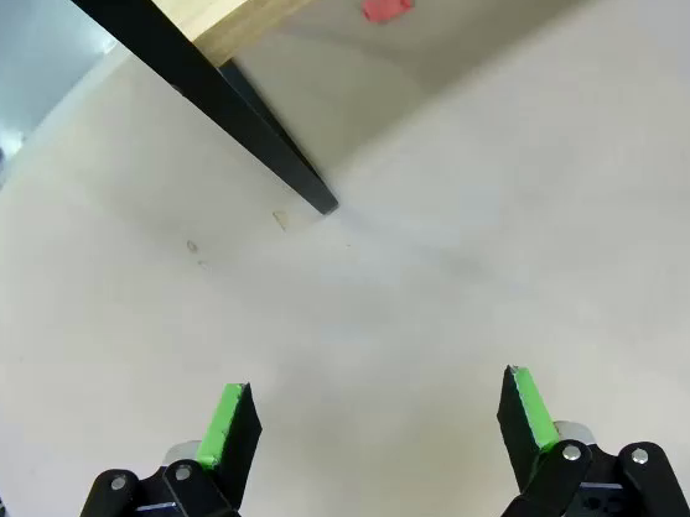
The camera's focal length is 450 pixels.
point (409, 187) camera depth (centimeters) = 25.0
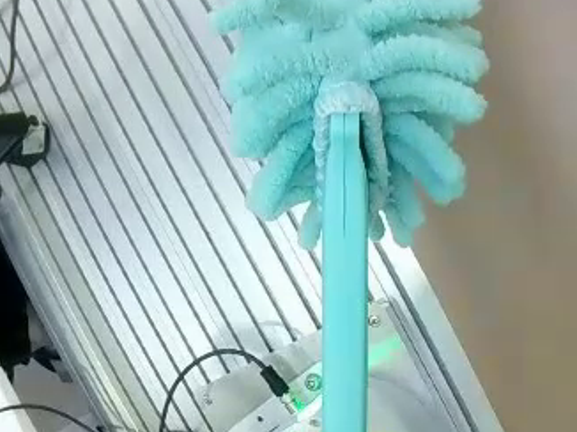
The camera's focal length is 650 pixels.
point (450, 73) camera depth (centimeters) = 13.9
